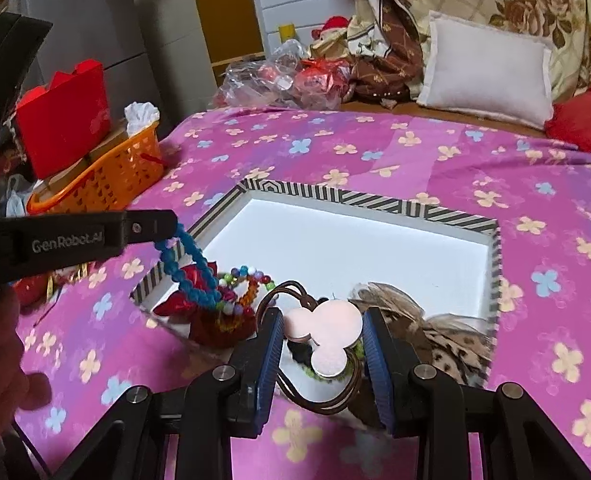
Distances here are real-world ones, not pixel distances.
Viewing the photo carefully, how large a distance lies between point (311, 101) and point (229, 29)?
0.732m

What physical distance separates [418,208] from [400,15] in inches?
30.17

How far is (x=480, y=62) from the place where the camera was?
0.606 metres

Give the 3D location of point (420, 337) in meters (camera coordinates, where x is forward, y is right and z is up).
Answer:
(0.193, 0.090, -0.071)

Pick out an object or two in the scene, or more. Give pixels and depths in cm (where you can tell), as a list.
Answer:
- multicolour bead bracelet (248, 285)
- blue bead bracelet (188, 270)
- leopard bow (448, 328): 18.0 cm
- brown elastic (326, 323): 12.6 cm

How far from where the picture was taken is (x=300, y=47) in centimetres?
85.6

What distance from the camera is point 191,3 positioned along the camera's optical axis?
107.0cm

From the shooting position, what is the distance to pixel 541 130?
21.39 inches

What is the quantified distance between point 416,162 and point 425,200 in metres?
0.073

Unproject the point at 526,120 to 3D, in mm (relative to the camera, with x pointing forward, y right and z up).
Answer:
(561, 611, 325)

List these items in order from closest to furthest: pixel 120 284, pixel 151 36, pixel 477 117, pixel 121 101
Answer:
pixel 120 284 → pixel 477 117 → pixel 121 101 → pixel 151 36

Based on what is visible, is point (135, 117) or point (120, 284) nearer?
point (120, 284)

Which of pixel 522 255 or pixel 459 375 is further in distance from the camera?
pixel 522 255

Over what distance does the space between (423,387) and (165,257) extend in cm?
16.7

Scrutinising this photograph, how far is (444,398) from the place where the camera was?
59mm

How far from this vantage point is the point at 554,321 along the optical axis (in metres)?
0.189

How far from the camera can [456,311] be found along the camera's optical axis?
230 mm

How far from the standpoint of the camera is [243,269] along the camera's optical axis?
0.994 ft
